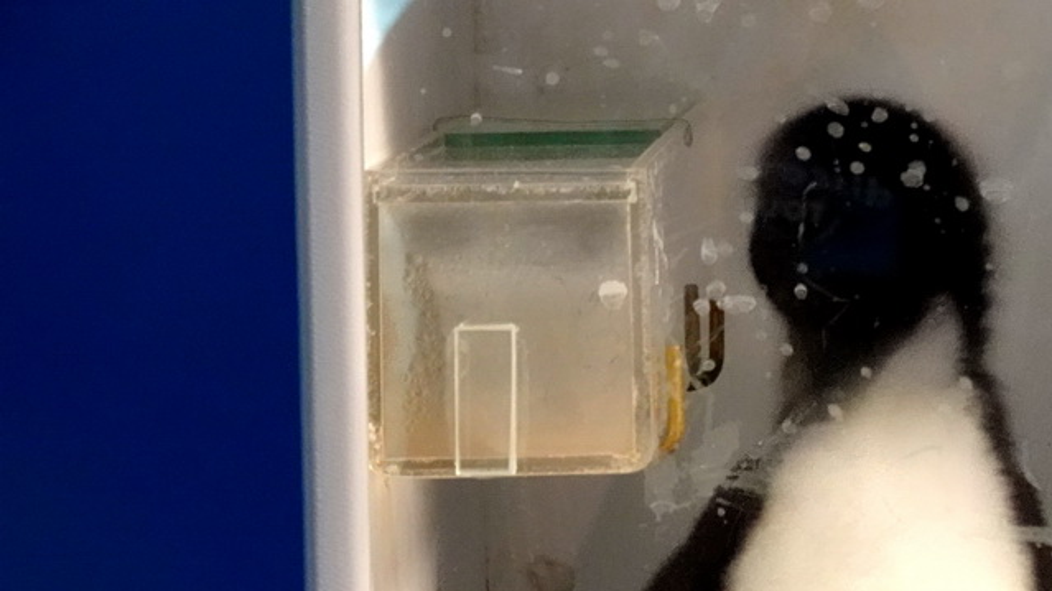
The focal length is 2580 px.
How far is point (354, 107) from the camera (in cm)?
84.5
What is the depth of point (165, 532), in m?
1.194
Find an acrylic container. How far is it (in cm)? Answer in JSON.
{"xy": [521, 302], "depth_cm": 88.6}
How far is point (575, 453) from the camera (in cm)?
89.2
